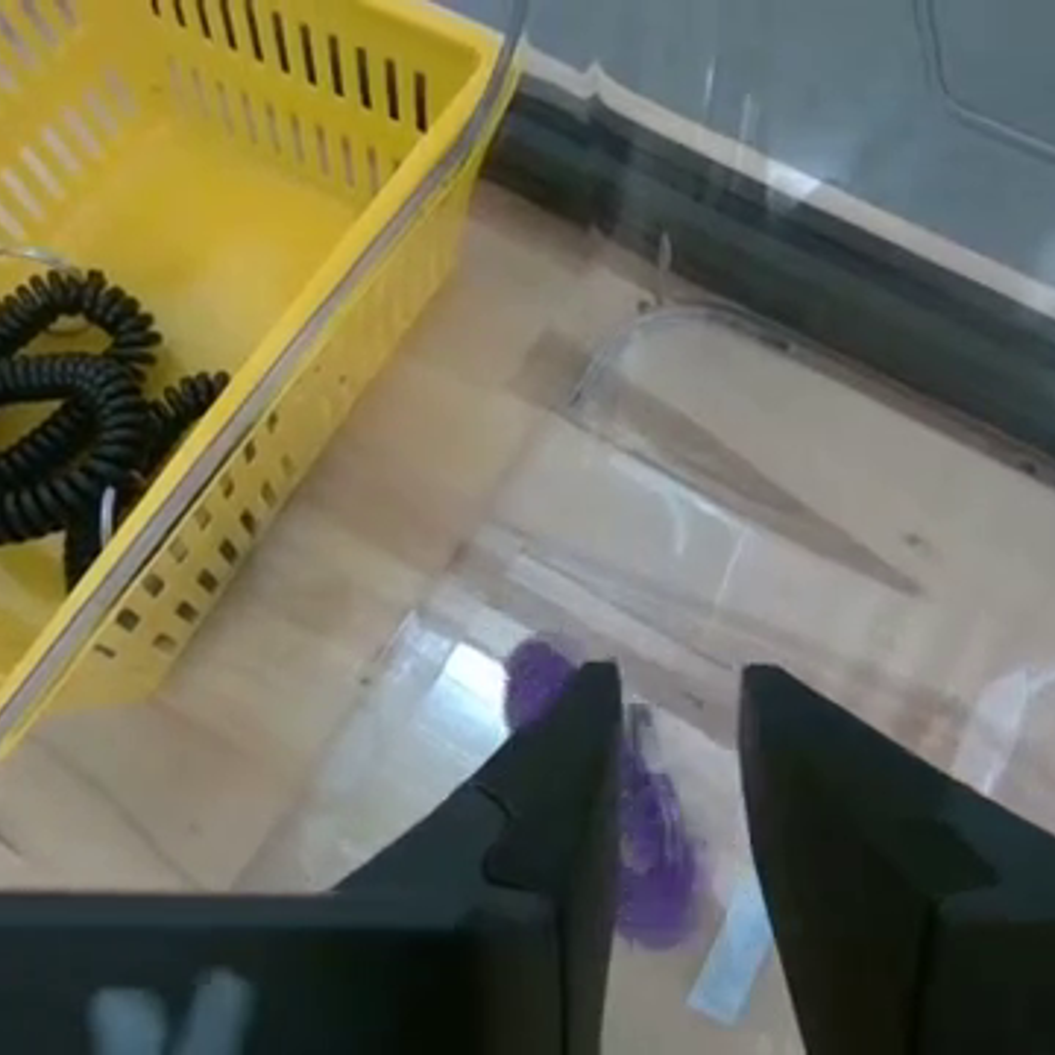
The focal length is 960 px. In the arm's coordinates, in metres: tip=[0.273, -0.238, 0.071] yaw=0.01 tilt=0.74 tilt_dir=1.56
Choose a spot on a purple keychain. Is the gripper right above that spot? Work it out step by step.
Purple keychain: at (646, 836)
Where the gripper would land: (636, 784)
Offset right in the picture ≈ 0.002 m
Offset up in the picture ≈ -0.010 m
Picture right, in the arm's axes = (cos(yaw), sin(yaw)) = (cos(0.01), sin(0.01)) = (1.000, 0.010)
Picture up, in the arm's axes = (-sin(yaw), cos(yaw)) = (-0.010, 1.000)
Move = offset right × picture right + offset up × picture up = 0.002 × (1.000, 0.010) + (-0.010) × (-0.010, 1.000) = (0.002, -0.010) m
Target = tip + move = (0.273, -0.238) + (0.002, -0.010) = (0.275, -0.248) m
Distance to move = √(0.002² + (-0.010)²) = 0.010 m
Lined up (within 0.02 m)? 0.010 < 0.02, so yes
